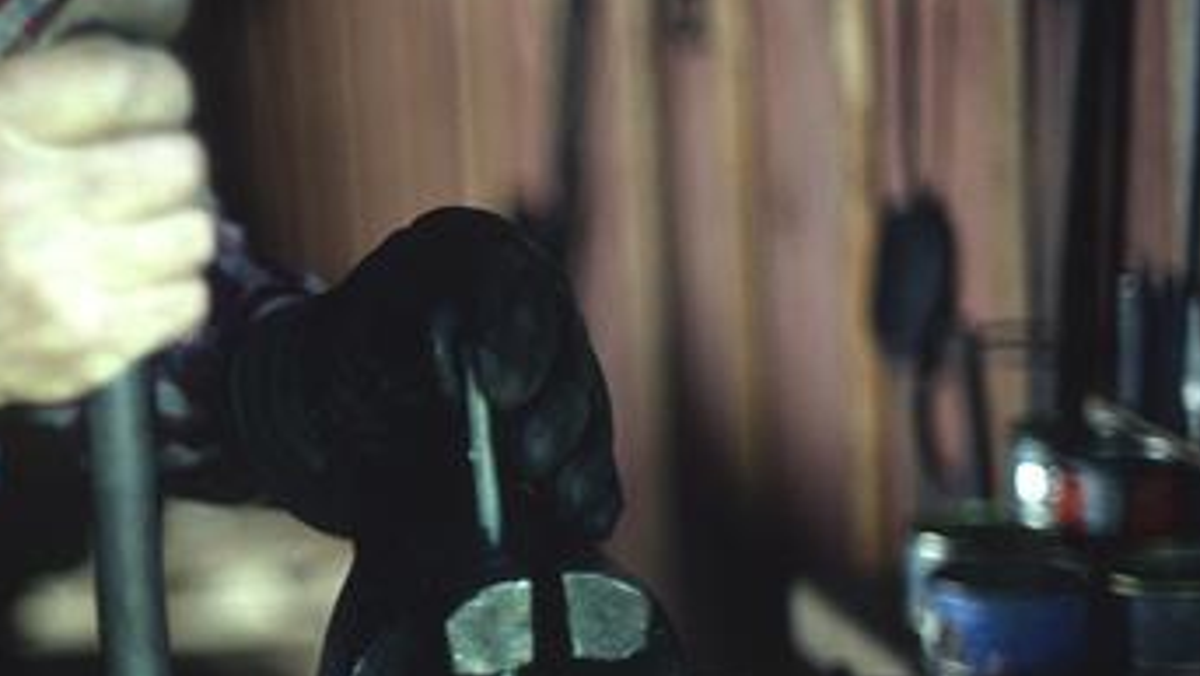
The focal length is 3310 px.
Question: Checking: how far is the metal pin in vise at column 495, row 604 from the metal rod at column 134, row 667?
Options: 31 millimeters | 61 millimeters | 233 millimeters | 119 millimeters
Answer: 119 millimeters

